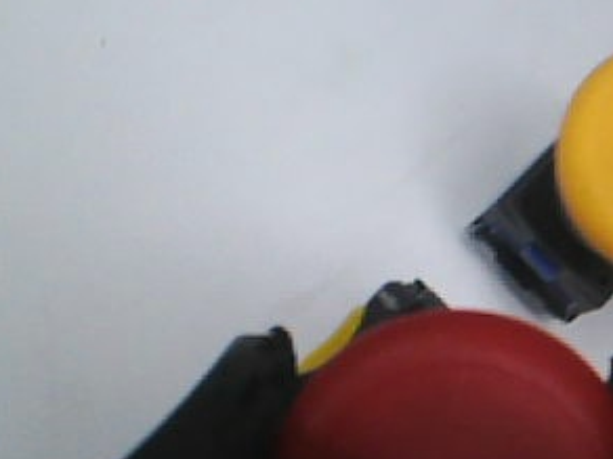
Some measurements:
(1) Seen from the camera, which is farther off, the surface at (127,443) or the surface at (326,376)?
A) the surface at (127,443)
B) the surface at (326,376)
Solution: A) the surface at (127,443)
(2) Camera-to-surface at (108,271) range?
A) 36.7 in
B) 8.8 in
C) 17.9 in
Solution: B) 8.8 in
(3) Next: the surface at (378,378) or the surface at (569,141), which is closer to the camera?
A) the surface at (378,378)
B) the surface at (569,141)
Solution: A) the surface at (378,378)
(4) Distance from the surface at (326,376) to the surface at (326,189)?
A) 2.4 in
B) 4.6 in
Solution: B) 4.6 in
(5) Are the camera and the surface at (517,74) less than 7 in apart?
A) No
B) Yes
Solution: A) No
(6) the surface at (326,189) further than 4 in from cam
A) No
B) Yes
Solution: B) Yes
